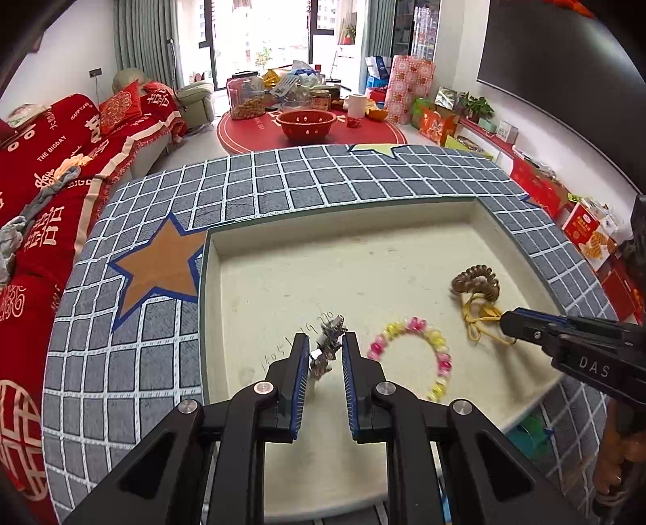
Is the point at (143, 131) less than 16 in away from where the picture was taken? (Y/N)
N

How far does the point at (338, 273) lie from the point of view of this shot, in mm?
207

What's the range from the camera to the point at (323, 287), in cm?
19.8

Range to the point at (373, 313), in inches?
7.3

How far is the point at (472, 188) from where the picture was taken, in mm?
327

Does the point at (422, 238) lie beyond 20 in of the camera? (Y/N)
N

